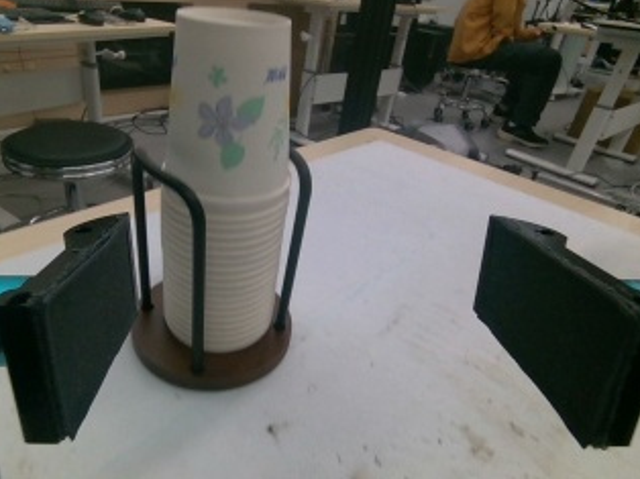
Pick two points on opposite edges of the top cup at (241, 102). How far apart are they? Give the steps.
True size ≈ 5.6 cm
Endpoints: (170, 98), (288, 106)
Size in the image = sqrt((288 - 170)^2 + (106 - 98)^2) = 118 px
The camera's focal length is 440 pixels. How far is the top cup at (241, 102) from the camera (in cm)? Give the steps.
Depth = focal length * true size / size in the image = 440 * 5.6 / 118 = 20.9 cm
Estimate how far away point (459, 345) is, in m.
0.316
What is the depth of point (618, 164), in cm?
265.7
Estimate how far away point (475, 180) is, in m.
0.589
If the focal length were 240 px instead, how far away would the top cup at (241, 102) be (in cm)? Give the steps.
Depth = focal length * true size / size in the image = 240 * 5.6 / 118 = 11.4 cm
